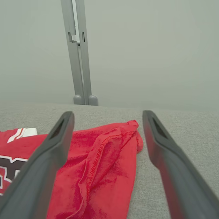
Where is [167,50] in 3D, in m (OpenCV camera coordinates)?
(0.206, -0.209, 0.619)

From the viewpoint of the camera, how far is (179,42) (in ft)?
1.96

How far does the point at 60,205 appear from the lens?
0.18 meters

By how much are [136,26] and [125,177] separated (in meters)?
0.52

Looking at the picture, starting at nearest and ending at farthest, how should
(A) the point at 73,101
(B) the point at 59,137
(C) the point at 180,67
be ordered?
(B) the point at 59,137
(C) the point at 180,67
(A) the point at 73,101

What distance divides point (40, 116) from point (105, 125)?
175 millimetres

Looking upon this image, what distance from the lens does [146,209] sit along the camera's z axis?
21.0 cm

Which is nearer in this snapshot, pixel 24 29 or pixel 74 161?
pixel 74 161

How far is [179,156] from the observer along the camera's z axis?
0.255 ft

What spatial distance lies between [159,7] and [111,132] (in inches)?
19.41

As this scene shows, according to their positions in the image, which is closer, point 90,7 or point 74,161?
point 74,161

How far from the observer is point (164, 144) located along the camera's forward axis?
0.08 meters

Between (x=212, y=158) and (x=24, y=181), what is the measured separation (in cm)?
29.0

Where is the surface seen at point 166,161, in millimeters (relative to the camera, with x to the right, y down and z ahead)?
(25, 22, 78)

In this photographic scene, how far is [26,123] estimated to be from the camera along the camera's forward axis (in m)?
0.36

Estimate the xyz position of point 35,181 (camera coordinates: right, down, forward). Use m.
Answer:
(-0.028, 0.027, 0.064)

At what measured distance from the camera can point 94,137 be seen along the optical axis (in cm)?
26.0

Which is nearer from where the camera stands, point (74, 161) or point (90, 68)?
point (74, 161)

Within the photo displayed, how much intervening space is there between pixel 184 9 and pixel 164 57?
164mm

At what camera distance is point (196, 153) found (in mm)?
286

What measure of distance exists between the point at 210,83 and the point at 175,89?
0.12m

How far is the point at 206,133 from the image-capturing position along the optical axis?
1.095ft

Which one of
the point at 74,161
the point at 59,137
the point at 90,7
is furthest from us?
the point at 90,7
